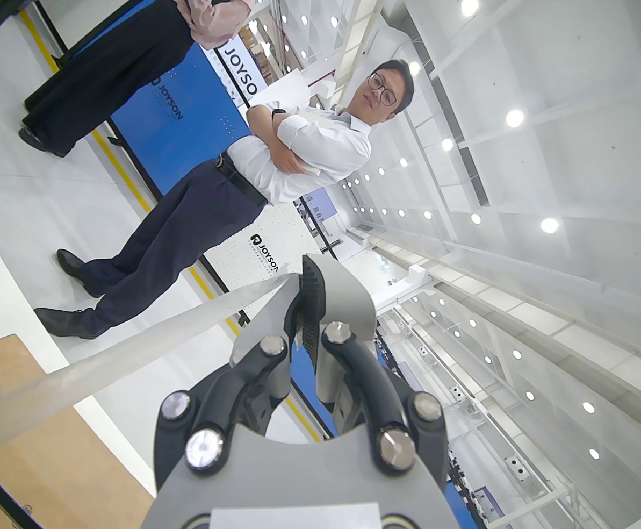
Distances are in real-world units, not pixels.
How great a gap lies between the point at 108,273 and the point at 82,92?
2.813 ft

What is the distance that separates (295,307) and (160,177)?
216.3 cm

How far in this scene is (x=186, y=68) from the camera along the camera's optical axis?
5.196 feet

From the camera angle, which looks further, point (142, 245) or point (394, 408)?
point (142, 245)

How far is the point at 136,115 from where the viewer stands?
5.471 ft

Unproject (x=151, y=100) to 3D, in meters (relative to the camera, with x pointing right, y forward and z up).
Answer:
(-1.152, 1.641, 1.102)

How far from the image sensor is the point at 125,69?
3.530 ft

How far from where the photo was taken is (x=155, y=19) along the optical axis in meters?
0.986

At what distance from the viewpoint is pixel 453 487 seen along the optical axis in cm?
303.9

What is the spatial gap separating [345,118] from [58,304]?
1328 mm

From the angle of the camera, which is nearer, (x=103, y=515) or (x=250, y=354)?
(x=250, y=354)

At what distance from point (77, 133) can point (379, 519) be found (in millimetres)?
1873

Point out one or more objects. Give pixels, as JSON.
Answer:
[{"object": "clear plastic strip", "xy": [138, 342]}]

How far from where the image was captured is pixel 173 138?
1.720 m

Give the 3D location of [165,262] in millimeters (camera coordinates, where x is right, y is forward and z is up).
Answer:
(-575, 928, 0)

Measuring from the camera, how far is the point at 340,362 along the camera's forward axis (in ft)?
0.256

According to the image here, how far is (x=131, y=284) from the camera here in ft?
3.187

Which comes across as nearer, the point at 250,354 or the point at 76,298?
the point at 250,354
